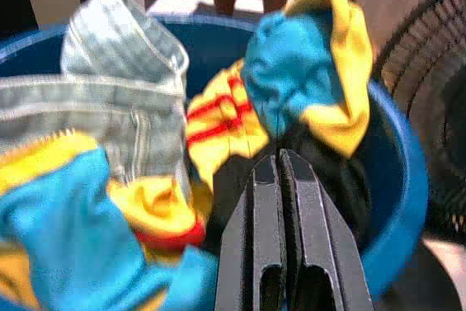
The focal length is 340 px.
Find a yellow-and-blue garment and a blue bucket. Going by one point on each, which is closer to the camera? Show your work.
Yellow-and-blue garment: pixel (305, 73), depth ≈ 30.1 cm
Blue bucket: pixel (390, 152), depth ≈ 24.0 cm
Comparison: 24.0 < 30.1
Closer: blue bucket
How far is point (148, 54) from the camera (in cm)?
26.1
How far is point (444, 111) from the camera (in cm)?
36.9
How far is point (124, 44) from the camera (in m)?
0.253
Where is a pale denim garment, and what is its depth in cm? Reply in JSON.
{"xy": [120, 96], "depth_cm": 24.3}
